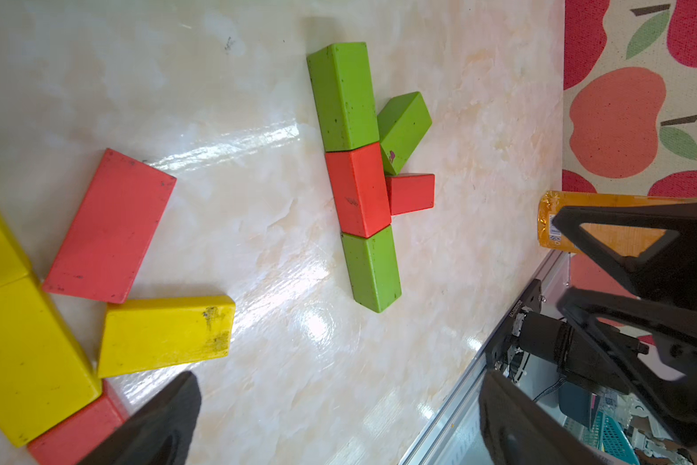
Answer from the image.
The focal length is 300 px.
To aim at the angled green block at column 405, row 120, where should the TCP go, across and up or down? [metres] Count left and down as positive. (-0.049, -0.046)
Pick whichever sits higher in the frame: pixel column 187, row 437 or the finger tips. the finger tips
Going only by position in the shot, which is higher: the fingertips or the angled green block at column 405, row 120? the angled green block at column 405, row 120
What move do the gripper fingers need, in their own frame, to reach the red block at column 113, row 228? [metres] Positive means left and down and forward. (0.102, -0.024, 0.054)
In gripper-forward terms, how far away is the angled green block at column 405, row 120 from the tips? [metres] 0.173
